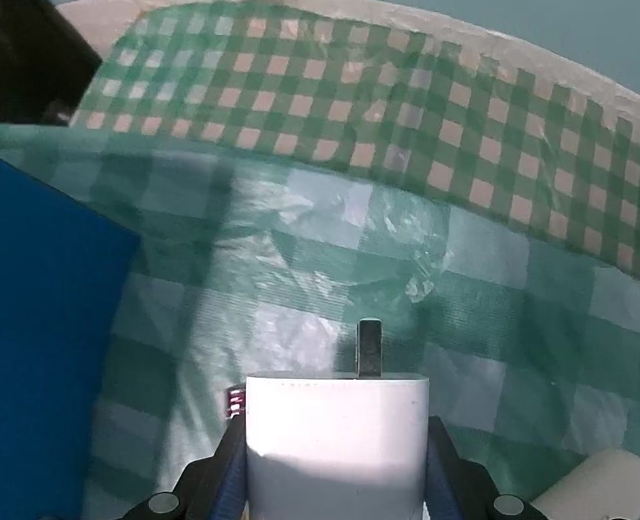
the white charger @ x=336, y=459 vs the cloth @ x=551, y=327, which is further away
Answer:
cloth
What's the distance from my viewpoint to the surface at x=361, y=466, in inches?
Answer:
3.5
How far off is the cloth @ x=551, y=327 from the surface at x=361, y=466, in inches?
Answer:
4.2
What depth does the camera see the surface at x=605, y=485 at, in inches?
Answer:
4.3
Which one is deeper in the image, the surface at x=32, y=170 or the surface at x=435, y=258?
Answer:
surface at x=32, y=170
The surface at x=276, y=343 is how far from the camera, in inches?
Answer:
6.3
Say the depth of the surface at x=607, y=511. Give it in inches.
Answer:
4.1
Can you measure the white charger @ x=336, y=459 to the surface at x=32, y=170, in inches?
Answer:
9.1
